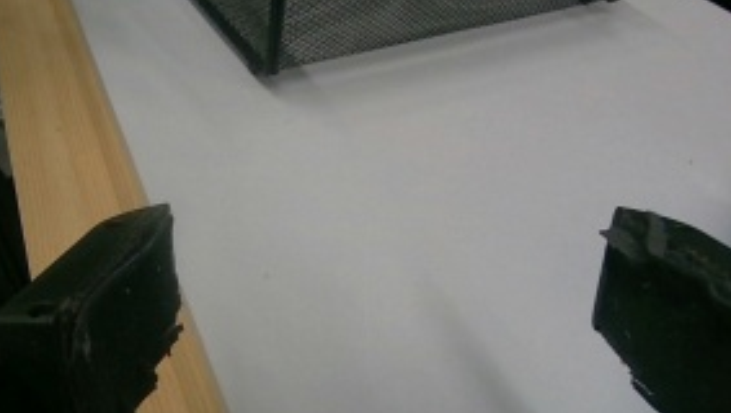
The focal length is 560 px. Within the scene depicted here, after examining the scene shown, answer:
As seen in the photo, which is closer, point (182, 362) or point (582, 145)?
point (182, 362)

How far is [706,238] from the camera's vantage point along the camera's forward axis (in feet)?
0.281

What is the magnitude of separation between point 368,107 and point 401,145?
35 millimetres

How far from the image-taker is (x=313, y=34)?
12.11 inches

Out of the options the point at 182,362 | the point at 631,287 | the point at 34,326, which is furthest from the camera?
the point at 182,362

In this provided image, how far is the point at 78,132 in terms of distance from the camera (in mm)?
280

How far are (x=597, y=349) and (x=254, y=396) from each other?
0.438ft

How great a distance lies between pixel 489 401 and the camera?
0.655ft

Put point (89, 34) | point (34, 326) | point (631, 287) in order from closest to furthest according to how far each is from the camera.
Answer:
point (34, 326) → point (631, 287) → point (89, 34)

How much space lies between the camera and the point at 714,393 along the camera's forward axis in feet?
0.238

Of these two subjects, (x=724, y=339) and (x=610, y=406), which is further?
(x=610, y=406)

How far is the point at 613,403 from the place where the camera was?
0.682ft

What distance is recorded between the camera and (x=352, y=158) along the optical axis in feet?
0.913

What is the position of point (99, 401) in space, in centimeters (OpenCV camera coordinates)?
(-3.3, 2.4, 6.7)

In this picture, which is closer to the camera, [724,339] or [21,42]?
[724,339]

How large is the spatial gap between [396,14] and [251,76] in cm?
9.4

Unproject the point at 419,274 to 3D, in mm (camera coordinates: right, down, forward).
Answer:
(22, 28, 234)

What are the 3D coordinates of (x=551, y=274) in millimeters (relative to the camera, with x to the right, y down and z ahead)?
(80, 30, 247)

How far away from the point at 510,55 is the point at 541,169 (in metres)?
0.115

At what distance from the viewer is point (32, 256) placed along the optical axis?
0.224m

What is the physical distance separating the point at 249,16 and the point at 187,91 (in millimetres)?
52

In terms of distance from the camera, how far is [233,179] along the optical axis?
254 millimetres
